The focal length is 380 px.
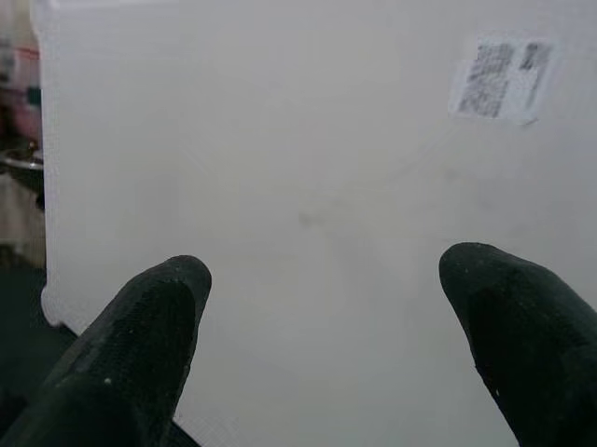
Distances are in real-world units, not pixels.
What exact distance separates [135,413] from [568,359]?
71 mm

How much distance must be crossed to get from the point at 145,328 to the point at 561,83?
0.27m

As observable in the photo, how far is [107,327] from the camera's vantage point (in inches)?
2.63

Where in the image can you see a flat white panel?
(308,167)

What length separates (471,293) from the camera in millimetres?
86

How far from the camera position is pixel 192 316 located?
84mm

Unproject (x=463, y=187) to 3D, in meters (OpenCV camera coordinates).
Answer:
(0.117, -0.026, 0.274)

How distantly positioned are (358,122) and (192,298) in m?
0.26

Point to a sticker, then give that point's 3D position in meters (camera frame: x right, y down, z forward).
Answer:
(494, 79), at (0.130, -0.097, 0.254)

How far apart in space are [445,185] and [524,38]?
0.346 feet

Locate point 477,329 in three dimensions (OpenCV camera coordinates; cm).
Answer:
(3.9, 2.4, 8.4)

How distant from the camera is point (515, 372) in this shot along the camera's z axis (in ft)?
0.23

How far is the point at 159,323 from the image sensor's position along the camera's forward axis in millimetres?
73

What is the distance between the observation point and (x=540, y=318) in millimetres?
68

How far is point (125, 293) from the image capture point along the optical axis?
0.08m

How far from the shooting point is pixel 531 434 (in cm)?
6.7

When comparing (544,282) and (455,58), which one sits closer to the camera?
(544,282)

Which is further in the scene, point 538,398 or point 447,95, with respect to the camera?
point 447,95

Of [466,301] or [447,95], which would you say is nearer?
[466,301]
